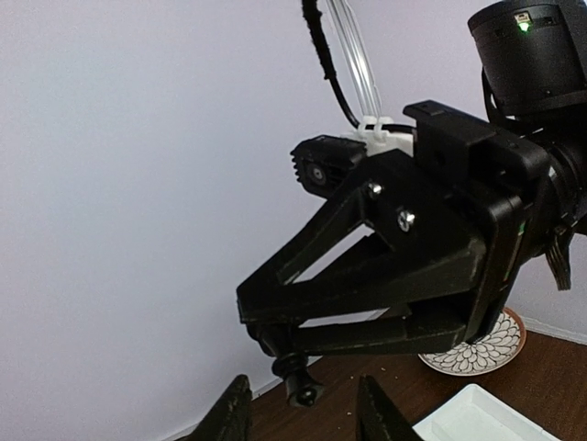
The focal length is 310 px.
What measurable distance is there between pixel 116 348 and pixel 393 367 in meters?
0.487

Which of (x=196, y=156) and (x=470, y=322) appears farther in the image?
(x=196, y=156)

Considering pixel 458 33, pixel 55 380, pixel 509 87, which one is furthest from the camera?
pixel 458 33

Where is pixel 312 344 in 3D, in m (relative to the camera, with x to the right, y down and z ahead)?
(0.004, 0.040, 0.105)

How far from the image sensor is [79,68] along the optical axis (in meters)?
0.369

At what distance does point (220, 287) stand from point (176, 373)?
181mm

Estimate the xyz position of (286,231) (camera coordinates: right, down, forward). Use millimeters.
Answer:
(-28, 4, 585)

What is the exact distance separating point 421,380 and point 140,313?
0.481 m

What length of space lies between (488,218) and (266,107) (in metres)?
0.543

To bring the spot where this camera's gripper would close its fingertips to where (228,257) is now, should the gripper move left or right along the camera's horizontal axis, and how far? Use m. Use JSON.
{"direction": "left", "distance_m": 0.128}

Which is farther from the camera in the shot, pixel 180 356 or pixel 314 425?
pixel 180 356

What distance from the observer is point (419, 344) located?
0.341 ft

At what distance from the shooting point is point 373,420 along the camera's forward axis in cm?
6.8

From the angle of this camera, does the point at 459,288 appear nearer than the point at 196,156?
Yes

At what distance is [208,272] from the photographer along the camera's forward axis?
20.16 inches

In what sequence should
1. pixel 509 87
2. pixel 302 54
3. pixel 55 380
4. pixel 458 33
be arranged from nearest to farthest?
pixel 509 87, pixel 55 380, pixel 458 33, pixel 302 54

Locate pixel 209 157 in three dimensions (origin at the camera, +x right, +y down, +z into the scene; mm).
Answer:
(-157, -123, 504)

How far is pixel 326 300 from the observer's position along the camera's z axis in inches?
3.50

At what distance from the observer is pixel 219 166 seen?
1.687 feet

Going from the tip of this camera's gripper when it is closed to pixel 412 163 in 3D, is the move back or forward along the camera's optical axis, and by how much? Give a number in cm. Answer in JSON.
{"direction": "forward", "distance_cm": 1.8}

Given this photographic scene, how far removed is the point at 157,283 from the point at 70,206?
7.55 inches

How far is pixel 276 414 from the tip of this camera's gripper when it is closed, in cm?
46.8

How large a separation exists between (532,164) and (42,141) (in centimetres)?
56.3

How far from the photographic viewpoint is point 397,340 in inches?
4.09

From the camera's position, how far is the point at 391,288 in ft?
0.274

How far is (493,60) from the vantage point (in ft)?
0.387

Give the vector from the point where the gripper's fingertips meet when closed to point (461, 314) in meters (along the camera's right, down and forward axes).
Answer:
(0.059, -0.022, 0.009)
